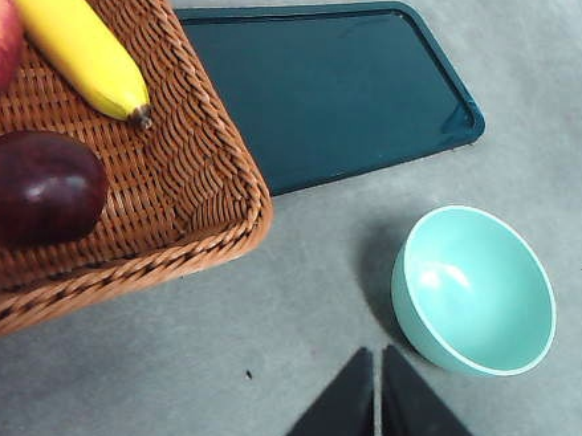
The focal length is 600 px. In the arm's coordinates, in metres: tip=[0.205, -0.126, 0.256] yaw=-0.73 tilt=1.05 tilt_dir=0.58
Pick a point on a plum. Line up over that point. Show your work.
Plum: at (36, 186)
Spot straight below the gripper: below the picture
Offset right in the picture ≈ -0.105 m
Offset up in the picture ≈ 0.130 m
Picture right, in the arm's axes = (cos(yaw), sin(yaw)) = (cos(-0.73), sin(-0.73)) = (0.745, -0.667)
Picture up, in the arm's axes = (-sin(yaw), cos(yaw)) = (0.667, 0.745)
Move = offset right · picture right + offset up · picture up = -0.105 · (0.745, -0.667) + 0.130 · (0.667, 0.745) = (0.008, 0.167) m
Target = tip + move = (0.205, -0.126) + (0.008, 0.167) = (0.213, 0.041) m
Length of the move = √(0.008² + 0.167²) = 0.167 m
Lined up before moving (within 0.02 m)? 0.167 ≥ 0.02, so no
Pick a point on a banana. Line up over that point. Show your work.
Banana: at (53, 7)
Spot straight below the gripper: below the picture
Offset right in the picture ≈ -0.134 m
Offset up in the picture ≈ 0.259 m
Picture right, in the arm's axes = (cos(yaw), sin(yaw)) = (cos(-0.73), sin(-0.73)) = (0.745, -0.667)
Picture up, in the arm's axes = (-sin(yaw), cos(yaw)) = (0.667, 0.745)
Move = offset right · picture right + offset up · picture up = -0.134 · (0.745, -0.667) + 0.259 · (0.667, 0.745) = (0.073, 0.282) m
Target = tip + move = (0.205, -0.126) + (0.073, 0.282) = (0.278, 0.156) m
Length of the move = √(0.073² + 0.282²) = 0.291 m
Lined up before moving (within 0.02 m)? 0.291 ≥ 0.02, so no
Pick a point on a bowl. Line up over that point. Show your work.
Bowl: at (475, 290)
Spot straight below the gripper: below the picture
Offset right in the picture ≈ 0.183 m
Offset up in the picture ≈ 0.178 m
Picture right, in the arm's axes = (cos(yaw), sin(yaw)) = (cos(-0.73), sin(-0.73)) = (0.745, -0.667)
Picture up, in the arm's axes = (-sin(yaw), cos(yaw)) = (0.667, 0.745)
Move = offset right · picture right + offset up · picture up = 0.183 · (0.745, -0.667) + 0.178 · (0.667, 0.745) = (0.255, 0.011) m
Target = tip + move = (0.205, -0.126) + (0.255, 0.011) = (0.460, -0.115) m
Length of the move = √(0.255² + 0.011²) = 0.255 m
Lined up before moving (within 0.02 m)? 0.255 ≥ 0.02, so no
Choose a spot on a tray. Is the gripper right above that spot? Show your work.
Tray: at (329, 86)
Spot straight below the gripper: below the picture
Offset right in the picture ≈ 0.052 m
Offset up in the picture ≈ 0.334 m
Picture right, in the arm's axes = (cos(yaw), sin(yaw)) = (cos(-0.73), sin(-0.73)) = (0.745, -0.667)
Picture up, in the arm's axes = (-sin(yaw), cos(yaw)) = (0.667, 0.745)
Move = offset right · picture right + offset up · picture up = 0.052 · (0.745, -0.667) + 0.334 · (0.667, 0.745) = (0.262, 0.214) m
Target = tip + move = (0.205, -0.126) + (0.262, 0.214) = (0.467, 0.088) m
Length of the move = √(0.262² + 0.214²) = 0.338 m
Lined up (within 0.02 m)? 0.338 ≥ 0.02, so no
